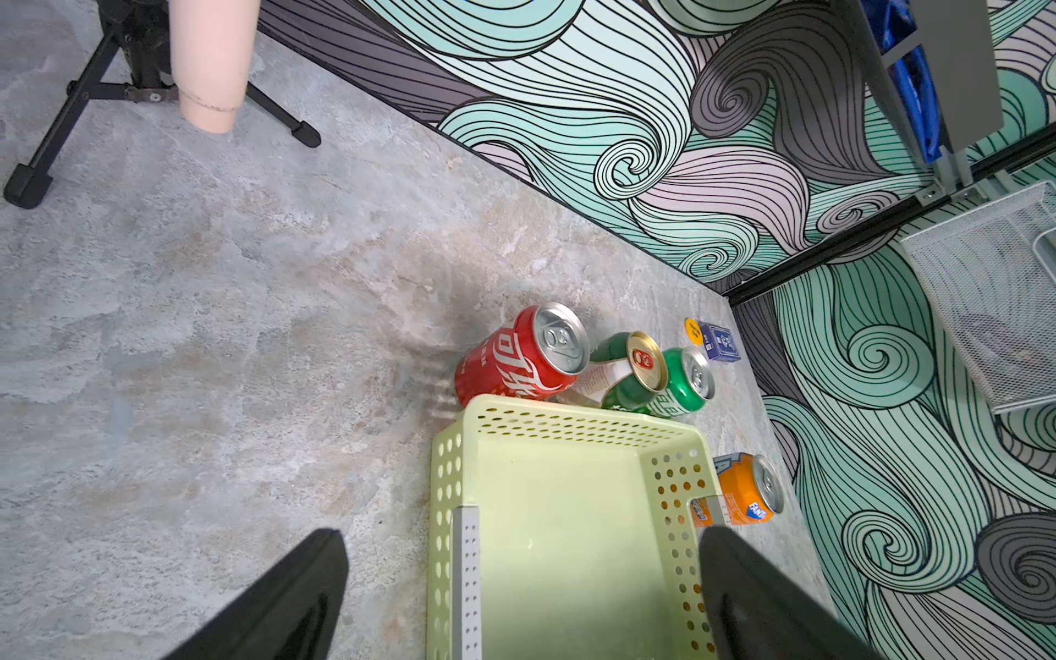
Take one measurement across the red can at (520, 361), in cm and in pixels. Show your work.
Real span ≈ 6.0 cm
Endpoints: (496, 330), (547, 397)
Span in the image = √((547 − 496)² + (397 − 330)²) = 84 px
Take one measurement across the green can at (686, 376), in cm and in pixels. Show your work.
Real span ≈ 7.4 cm
Endpoints: (666, 417), (700, 351)
Span in the image = √((700 − 666)² + (417 − 351)²) = 74 px
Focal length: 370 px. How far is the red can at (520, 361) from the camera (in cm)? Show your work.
Depth = focal length × real span / span in the image = 370 × 6.0 / 84 = 26.4 cm
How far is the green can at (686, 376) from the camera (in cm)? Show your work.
Depth = focal length × real span / span in the image = 370 × 7.4 / 74 = 37.0 cm
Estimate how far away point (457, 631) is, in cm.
18.9
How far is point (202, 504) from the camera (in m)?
0.209
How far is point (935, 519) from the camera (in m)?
0.591
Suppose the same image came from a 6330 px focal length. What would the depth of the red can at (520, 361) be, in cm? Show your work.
Depth = focal length × real span / span in the image = 6330 × 6.0 / 84 = 452.1 cm
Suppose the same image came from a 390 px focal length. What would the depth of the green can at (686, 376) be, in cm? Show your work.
Depth = focal length × real span / span in the image = 390 × 7.4 / 74 = 39.0 cm
